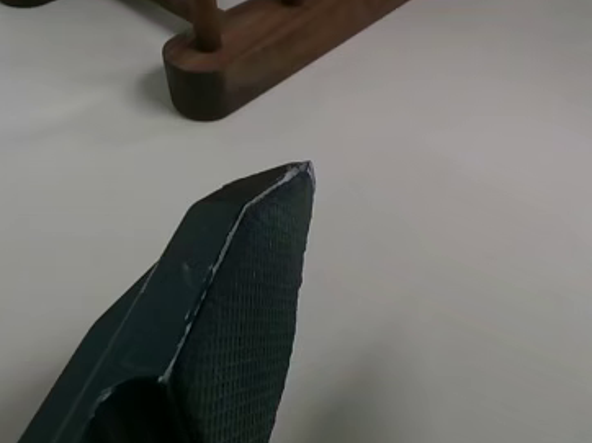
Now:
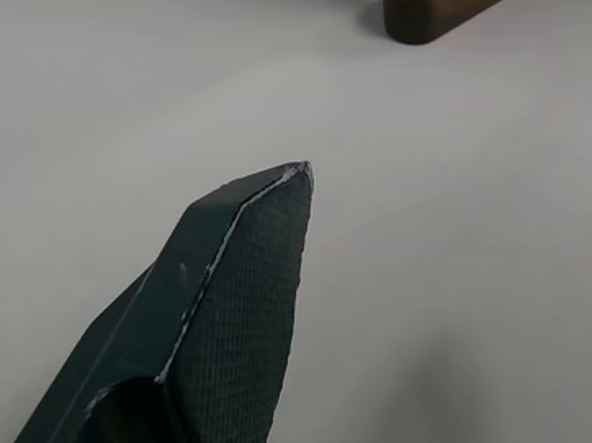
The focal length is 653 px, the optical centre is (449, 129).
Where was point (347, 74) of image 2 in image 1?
[117, 161]
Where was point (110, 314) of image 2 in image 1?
on the gripper
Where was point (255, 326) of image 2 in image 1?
on the gripper
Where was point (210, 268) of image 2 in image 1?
on the gripper
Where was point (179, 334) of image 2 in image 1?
on the gripper
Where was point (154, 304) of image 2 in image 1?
on the gripper
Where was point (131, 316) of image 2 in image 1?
on the gripper
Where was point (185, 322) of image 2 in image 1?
on the gripper
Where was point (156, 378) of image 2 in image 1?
on the gripper
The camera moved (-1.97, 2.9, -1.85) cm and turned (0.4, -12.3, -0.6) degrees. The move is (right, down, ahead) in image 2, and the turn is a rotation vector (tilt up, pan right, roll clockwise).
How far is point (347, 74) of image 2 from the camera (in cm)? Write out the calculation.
In image 1: (117, 161)
Lens distortion: small
Corrected for the turn = (117, 161) rotated by (-0.4, 12.3, 0.6) degrees = (278, 160)
Disparity in y = 160 - 74 = 86 px
Pixels from centre = 160 - 129 = 31 px
Depth = (focal length * move down - pixels from centre * move ahead) / disparity = (653 * 2.9 - 31 * (-1.85)) / 86 = (1893.7 - (-57.35)) / 86 = 1951.05 / 86 = 22.7 cm
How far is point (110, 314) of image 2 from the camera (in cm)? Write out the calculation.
In image 1: it moves with the camera, so can't triangulate
Depth by eye ~ 6.4 cm
